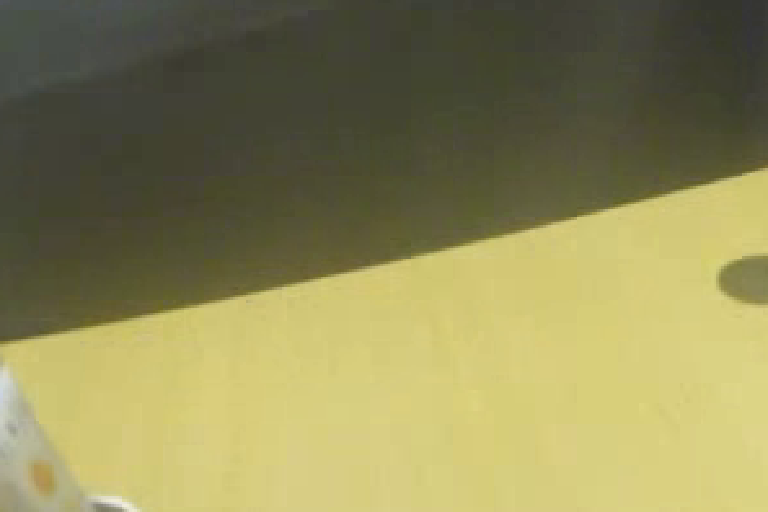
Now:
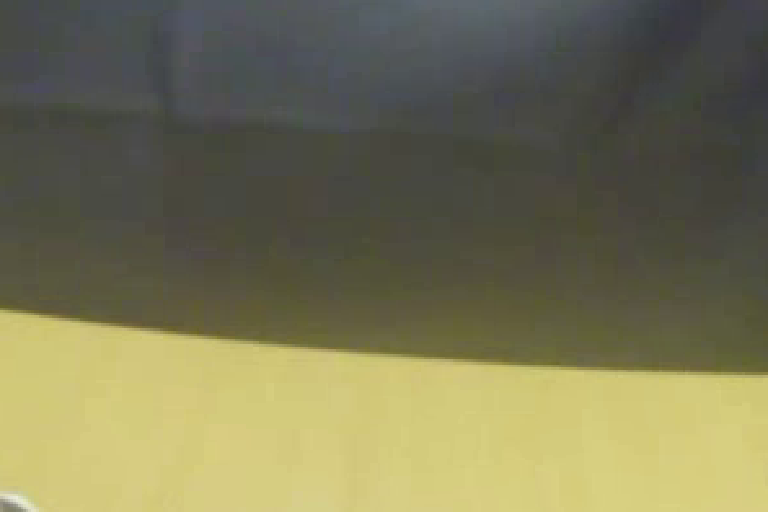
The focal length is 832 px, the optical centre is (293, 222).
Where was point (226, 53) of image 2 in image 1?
out of view
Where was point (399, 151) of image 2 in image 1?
[193, 75]
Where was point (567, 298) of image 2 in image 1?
[435, 177]
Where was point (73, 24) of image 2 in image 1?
out of view
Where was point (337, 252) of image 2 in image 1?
[176, 202]
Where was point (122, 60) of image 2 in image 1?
out of view
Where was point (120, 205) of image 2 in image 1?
out of view
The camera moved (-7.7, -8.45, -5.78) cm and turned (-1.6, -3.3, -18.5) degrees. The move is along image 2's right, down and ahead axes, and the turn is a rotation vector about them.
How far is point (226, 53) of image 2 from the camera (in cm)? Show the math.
Same point in image 1: out of view, so can't triangulate
Depth ≈ 65.1 cm
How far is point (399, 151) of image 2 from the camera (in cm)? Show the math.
Same point in image 1: (193, 75)
Lens distortion: too large to triangulate
Depth ≈ 64.1 cm
